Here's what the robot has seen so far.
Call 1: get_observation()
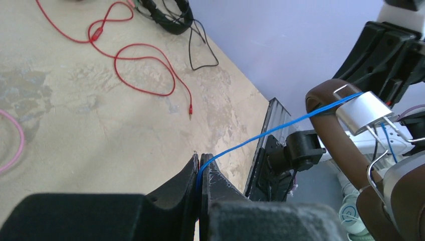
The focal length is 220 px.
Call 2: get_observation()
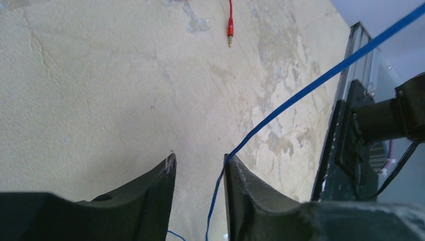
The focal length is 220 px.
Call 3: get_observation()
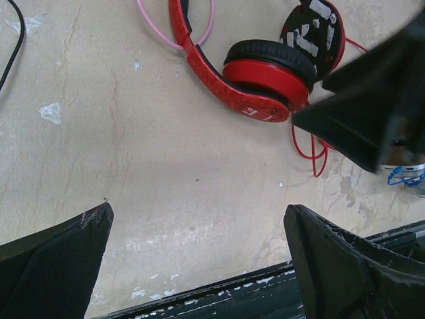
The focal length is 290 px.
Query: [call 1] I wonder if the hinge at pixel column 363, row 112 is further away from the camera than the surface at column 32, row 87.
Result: no
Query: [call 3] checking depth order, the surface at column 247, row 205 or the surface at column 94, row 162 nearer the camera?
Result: the surface at column 94, row 162
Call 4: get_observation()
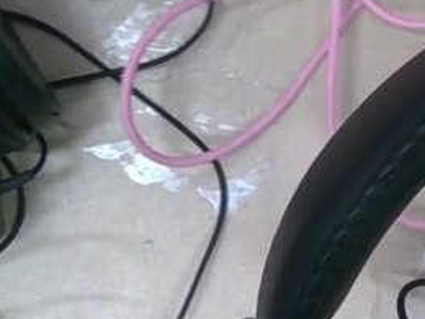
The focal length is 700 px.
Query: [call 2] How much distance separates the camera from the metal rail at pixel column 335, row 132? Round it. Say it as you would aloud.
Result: thirty-four centimetres
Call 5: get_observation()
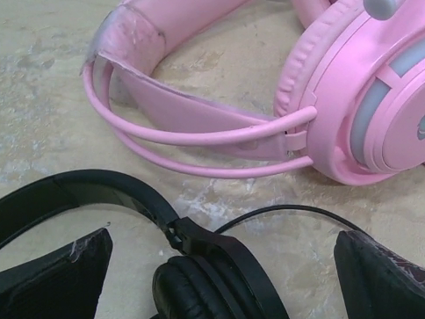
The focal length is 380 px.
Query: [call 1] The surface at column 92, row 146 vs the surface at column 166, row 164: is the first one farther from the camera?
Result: no
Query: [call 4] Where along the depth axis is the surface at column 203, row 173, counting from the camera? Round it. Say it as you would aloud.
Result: thirty centimetres
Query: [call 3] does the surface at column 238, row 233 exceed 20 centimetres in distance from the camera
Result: yes
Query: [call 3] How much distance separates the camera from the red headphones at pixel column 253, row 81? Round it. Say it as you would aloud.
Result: twenty-five centimetres
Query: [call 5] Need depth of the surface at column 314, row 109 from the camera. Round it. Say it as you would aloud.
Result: fifteen centimetres
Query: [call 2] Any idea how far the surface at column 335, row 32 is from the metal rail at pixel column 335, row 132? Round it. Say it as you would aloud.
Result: twenty-four centimetres
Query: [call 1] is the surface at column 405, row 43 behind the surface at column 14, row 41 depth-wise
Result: no
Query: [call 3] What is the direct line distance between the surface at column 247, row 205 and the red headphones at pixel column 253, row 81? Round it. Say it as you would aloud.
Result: fourteen centimetres
